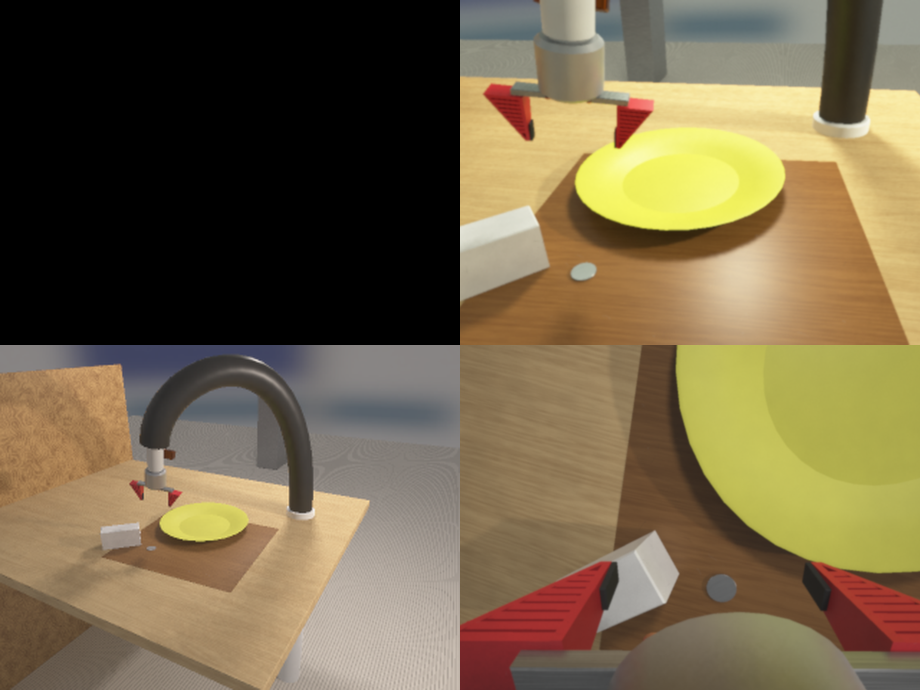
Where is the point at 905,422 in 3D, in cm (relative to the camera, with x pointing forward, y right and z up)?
(19.3, 14.1, 6.2)

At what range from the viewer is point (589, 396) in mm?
223

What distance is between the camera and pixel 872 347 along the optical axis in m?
0.19

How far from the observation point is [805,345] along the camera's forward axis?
19.2cm

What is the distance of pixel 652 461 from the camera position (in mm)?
226

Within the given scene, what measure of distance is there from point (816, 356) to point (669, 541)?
0.17 meters

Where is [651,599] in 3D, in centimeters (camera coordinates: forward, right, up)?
(19.3, -2.6, -5.4)

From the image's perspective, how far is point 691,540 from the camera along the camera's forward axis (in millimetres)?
235

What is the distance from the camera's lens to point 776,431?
205 mm

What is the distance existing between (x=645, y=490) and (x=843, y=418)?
149 millimetres

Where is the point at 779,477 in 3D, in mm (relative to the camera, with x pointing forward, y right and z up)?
(206, 62, 28)

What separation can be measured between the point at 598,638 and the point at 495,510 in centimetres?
14.7

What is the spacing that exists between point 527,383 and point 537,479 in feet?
0.24

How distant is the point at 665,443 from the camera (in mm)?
222

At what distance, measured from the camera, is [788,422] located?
8.00 inches

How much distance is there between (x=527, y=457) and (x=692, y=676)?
0.822 feet

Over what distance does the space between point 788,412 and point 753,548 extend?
101 millimetres

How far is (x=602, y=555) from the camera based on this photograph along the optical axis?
250 mm
